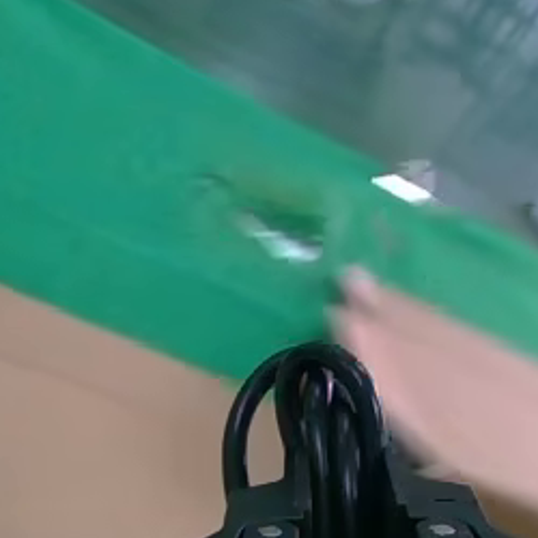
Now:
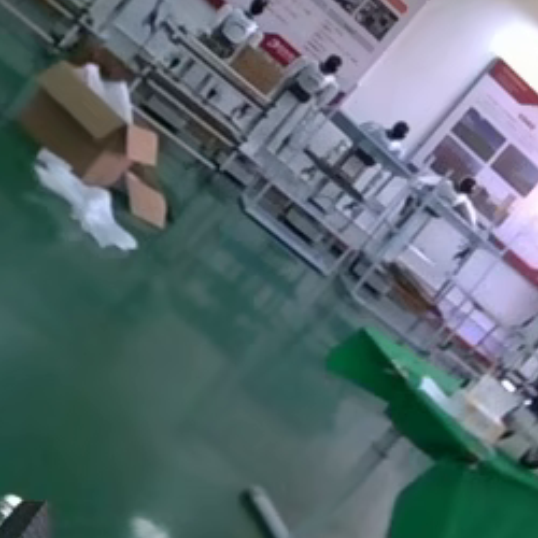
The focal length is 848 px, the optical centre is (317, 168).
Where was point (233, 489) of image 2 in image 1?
[513, 203]
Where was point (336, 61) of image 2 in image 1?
out of view
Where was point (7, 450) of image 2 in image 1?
hidden
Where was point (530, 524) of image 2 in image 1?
out of view
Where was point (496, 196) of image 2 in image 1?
out of view
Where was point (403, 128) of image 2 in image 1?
out of view
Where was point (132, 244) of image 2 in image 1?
out of view
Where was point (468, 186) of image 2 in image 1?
out of view
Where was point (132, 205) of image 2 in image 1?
out of view
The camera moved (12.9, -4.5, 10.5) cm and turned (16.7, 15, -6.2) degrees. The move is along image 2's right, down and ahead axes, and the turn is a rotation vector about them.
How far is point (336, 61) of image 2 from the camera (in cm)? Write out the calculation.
Same point in image 1: out of view, so can't triangulate
Depth ≈ 802.5 cm
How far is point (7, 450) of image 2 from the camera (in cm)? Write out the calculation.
Same point in image 1: hidden, so can't triangulate
Depth ≈ 212.9 cm
